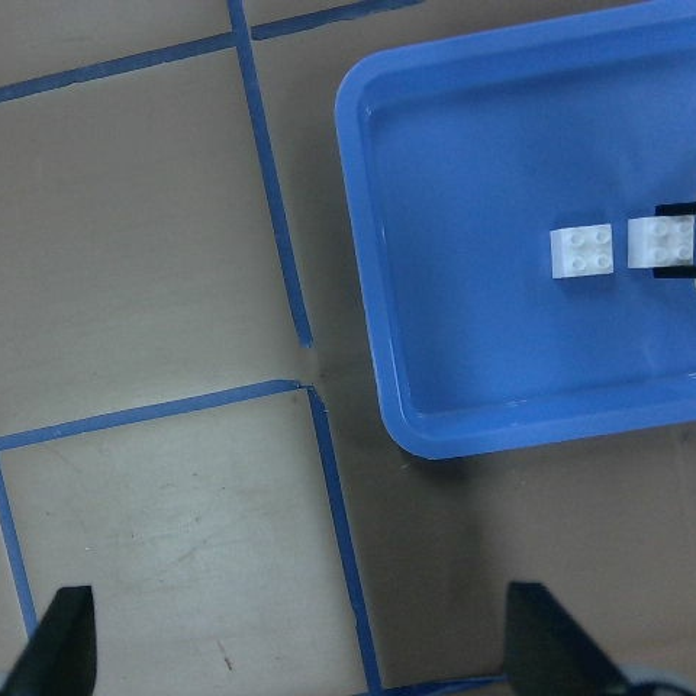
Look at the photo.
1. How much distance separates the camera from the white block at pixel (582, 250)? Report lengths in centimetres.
43.7 cm
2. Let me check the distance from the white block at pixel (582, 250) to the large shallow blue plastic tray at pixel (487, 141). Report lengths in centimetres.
9.5 cm
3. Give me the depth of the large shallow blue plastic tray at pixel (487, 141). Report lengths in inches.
17.8 in
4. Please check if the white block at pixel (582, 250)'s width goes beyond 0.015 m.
Yes
